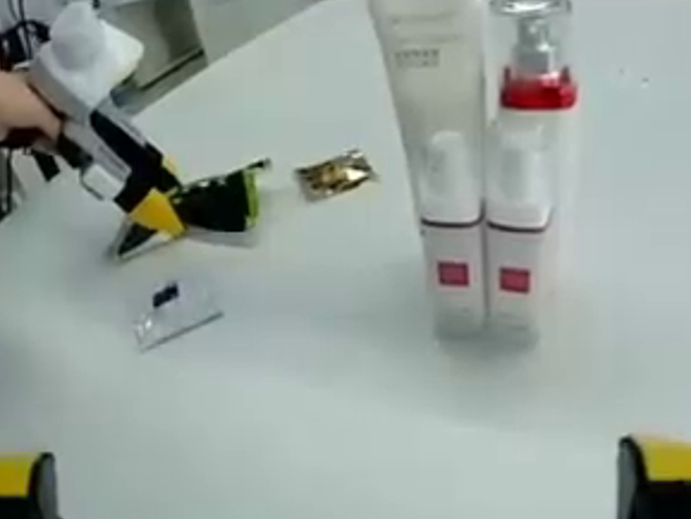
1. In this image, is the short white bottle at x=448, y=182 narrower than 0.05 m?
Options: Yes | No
Yes
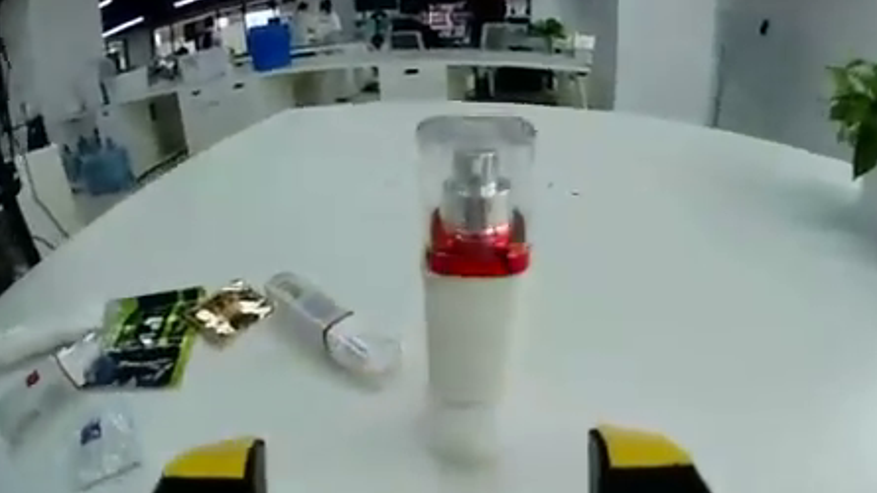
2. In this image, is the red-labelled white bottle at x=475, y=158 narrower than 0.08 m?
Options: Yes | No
Yes
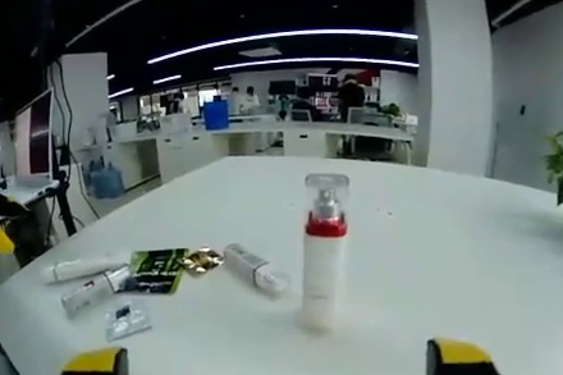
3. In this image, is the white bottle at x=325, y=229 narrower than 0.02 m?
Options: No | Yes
No
